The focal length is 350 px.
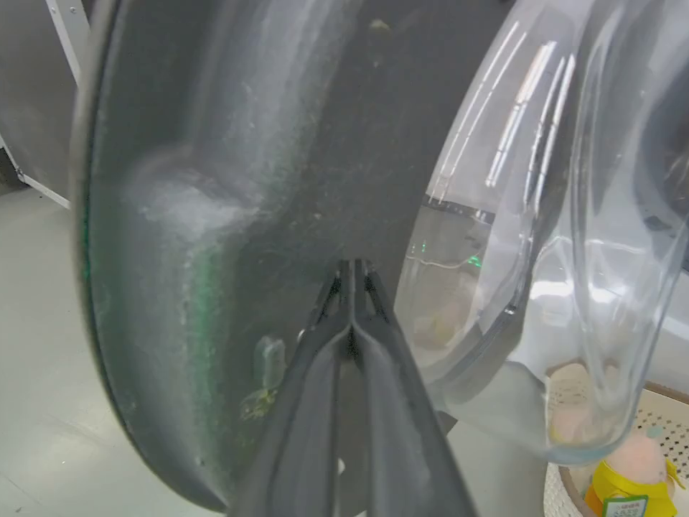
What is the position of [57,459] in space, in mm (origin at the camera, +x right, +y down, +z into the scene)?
(-500, 352, 614)

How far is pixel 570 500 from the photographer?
15.43 inches

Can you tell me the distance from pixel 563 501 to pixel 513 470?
0.420ft

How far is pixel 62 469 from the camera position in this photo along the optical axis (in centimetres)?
60.0

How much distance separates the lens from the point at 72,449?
2.057ft

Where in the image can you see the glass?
(587, 216)

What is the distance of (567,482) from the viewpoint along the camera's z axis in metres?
0.400

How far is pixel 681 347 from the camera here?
438 millimetres

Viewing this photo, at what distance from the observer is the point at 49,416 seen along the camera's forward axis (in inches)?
26.86

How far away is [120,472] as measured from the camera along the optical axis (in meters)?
0.593

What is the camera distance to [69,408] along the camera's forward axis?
2.279 feet

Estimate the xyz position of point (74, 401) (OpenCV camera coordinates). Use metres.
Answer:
(-0.536, 0.284, 0.704)
